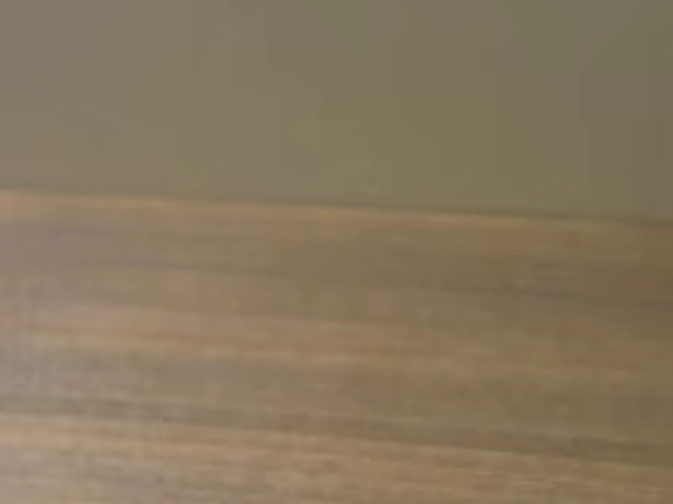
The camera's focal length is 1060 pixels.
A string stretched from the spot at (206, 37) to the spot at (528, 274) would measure 23 centimeters.
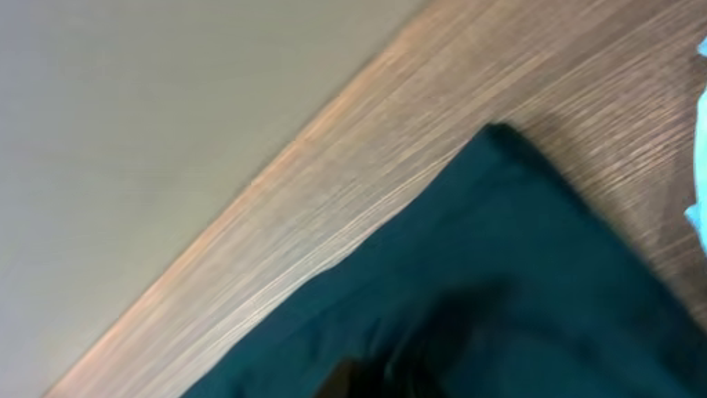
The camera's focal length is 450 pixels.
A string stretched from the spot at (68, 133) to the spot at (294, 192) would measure 15 centimeters.
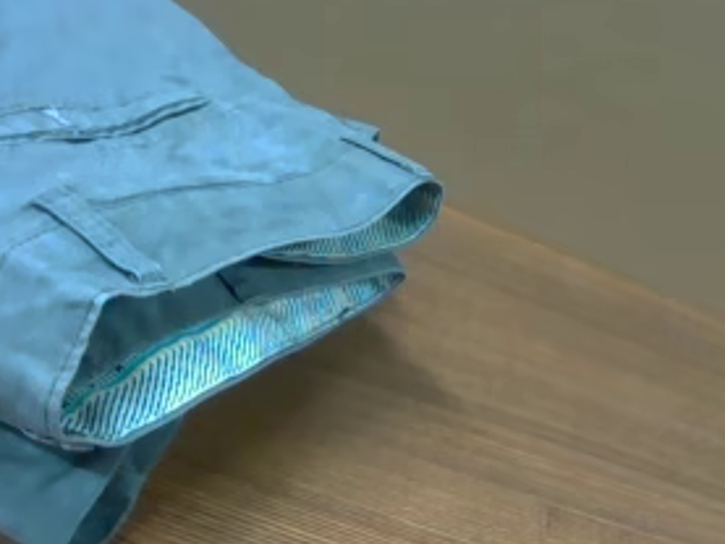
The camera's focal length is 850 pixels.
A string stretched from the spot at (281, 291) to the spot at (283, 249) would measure 2 centimeters.
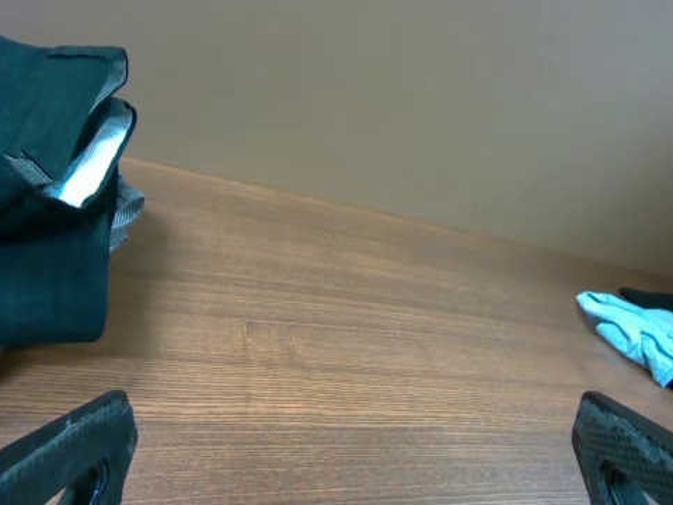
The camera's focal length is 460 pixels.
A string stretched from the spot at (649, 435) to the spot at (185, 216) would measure 47 centimeters.
